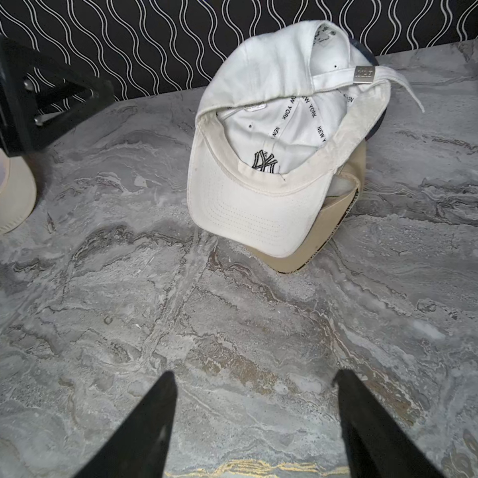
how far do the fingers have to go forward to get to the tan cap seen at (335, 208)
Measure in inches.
That'd be 8.9 in.

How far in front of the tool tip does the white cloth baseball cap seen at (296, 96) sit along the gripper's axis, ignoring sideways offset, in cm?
Approximately 27.8 cm.

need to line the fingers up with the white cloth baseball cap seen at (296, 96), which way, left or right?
Going by the photo, right.

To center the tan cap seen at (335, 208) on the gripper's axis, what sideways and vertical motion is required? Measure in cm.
The gripper should go 8.5 cm right and 2.4 cm down.

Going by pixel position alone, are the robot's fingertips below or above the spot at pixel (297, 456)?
The robot's fingertips appear above the spot at pixel (297, 456) in the 2D image.

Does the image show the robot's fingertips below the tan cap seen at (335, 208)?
Yes.

